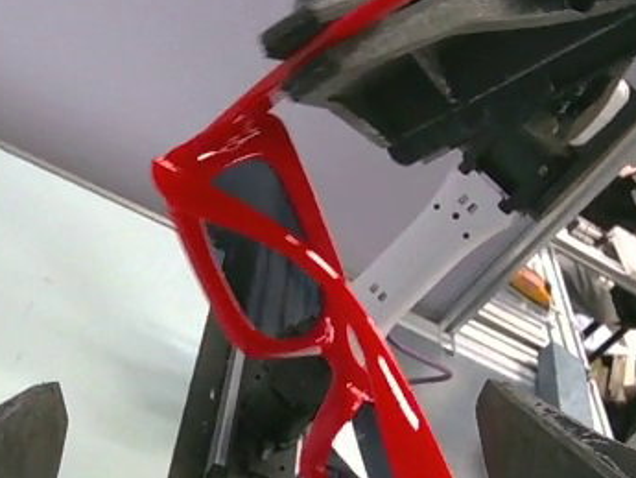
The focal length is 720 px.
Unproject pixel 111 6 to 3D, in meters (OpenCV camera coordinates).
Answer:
(-0.226, -0.253, 0.791)

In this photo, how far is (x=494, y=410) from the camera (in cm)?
13.4

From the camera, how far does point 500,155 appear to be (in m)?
0.585

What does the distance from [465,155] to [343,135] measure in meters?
0.306

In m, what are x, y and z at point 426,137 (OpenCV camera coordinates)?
(0.033, -0.030, 0.224)

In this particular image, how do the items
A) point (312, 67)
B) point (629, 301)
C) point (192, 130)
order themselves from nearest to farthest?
point (312, 67), point (192, 130), point (629, 301)

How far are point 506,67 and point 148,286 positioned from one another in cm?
63.1

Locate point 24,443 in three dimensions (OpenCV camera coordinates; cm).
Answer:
(-5.0, 3.5, 11.7)

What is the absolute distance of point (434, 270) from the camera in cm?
60.1

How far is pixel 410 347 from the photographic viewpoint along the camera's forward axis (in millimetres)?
944

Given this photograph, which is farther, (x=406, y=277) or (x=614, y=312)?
(x=614, y=312)

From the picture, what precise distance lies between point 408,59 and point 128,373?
1.822 feet

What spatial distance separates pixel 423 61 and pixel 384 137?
0.030m

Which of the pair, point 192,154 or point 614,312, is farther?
point 614,312

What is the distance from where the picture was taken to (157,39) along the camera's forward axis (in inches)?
31.99

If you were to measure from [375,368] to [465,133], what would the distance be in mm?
81

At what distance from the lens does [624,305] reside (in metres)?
1.636

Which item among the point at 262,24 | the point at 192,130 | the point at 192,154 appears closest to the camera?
the point at 192,154

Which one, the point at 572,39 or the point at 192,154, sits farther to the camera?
the point at 572,39

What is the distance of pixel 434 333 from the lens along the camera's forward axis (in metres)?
0.999

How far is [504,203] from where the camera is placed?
0.586 meters

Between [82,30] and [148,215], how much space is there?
222 millimetres

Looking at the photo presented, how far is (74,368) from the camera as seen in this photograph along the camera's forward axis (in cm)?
66.0
